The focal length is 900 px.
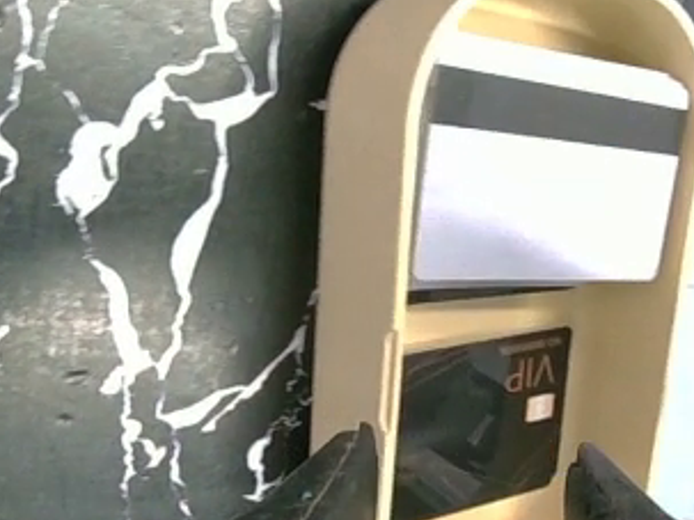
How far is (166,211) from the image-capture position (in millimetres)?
214

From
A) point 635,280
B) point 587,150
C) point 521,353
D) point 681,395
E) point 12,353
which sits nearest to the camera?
point 12,353

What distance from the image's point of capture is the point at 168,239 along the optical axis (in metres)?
0.22

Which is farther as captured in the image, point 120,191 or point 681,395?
point 681,395

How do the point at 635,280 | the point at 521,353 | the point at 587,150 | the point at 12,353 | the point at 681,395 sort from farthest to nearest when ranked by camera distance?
1. the point at 681,395
2. the point at 521,353
3. the point at 635,280
4. the point at 587,150
5. the point at 12,353

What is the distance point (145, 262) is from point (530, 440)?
0.14 metres

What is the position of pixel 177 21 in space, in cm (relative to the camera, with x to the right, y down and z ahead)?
(-3.6, -5.1, 20.7)

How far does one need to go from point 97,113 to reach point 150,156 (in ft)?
0.05

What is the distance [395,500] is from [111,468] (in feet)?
0.26

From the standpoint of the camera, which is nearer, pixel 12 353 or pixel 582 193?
pixel 12 353

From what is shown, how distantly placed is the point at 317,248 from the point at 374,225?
35 millimetres

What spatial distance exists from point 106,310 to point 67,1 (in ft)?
0.22

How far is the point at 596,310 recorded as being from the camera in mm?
276

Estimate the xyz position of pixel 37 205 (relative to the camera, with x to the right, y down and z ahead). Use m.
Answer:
(-0.064, -0.011, 0.200)

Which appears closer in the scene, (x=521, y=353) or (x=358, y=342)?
(x=358, y=342)

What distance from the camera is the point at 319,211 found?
234mm

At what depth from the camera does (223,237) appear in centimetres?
22.3

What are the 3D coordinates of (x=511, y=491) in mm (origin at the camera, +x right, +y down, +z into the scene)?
(53, 75, 282)

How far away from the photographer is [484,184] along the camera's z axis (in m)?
0.21

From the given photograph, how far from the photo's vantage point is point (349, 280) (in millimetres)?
216

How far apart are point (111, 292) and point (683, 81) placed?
157 millimetres

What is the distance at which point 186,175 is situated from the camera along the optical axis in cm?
21.5

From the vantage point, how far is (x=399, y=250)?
0.643 ft
